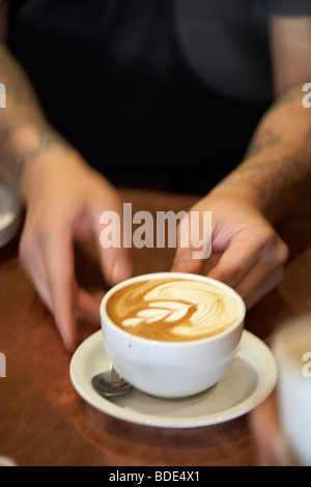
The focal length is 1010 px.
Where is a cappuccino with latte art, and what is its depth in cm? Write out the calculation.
Pixel: (172, 332)
Edge pixels: (102, 330), (242, 333)
Apparent size = sqrt((242 - 102)**2 + (333 - 330)**2) = 140 px
Physical size ~ 10.5 cm
Depth = focal length * physical size / apparent size = 1010 * 10.5 / 140 = 75.8 cm
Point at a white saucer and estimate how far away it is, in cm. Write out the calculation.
Pixel: (187, 409)
Edge pixels: (77, 391), (274, 387)
Apparent size = sqrt((274 - 77)**2 + (391 - 387)**2) = 197 px
Physical size ~ 15.1 cm
Depth = focal length * physical size / apparent size = 1010 * 15.1 / 197 = 77.4 cm
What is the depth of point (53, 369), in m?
0.833
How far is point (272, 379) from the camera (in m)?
0.771
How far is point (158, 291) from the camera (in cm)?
81.8
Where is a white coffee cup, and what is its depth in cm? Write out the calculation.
Pixel: (172, 354)
Edge pixels: (107, 351), (238, 345)
Apparent size = sqrt((238 - 107)**2 + (351 - 345)**2) = 131 px
Physical size ~ 9.7 cm
Depth = focal length * physical size / apparent size = 1010 * 9.7 / 131 = 74.8 cm
